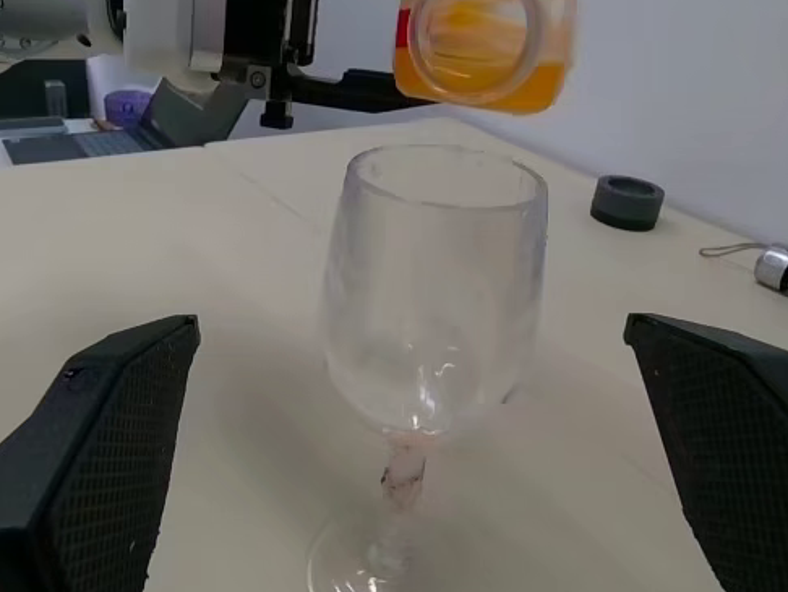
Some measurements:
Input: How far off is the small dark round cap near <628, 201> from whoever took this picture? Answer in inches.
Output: In camera coordinates, the small dark round cap near <628, 201> has a depth of 24.5 in.
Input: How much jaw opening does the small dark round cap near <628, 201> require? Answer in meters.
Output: A gripper closing on the small dark round cap near <628, 201> needs an opening of about 0.061 m.
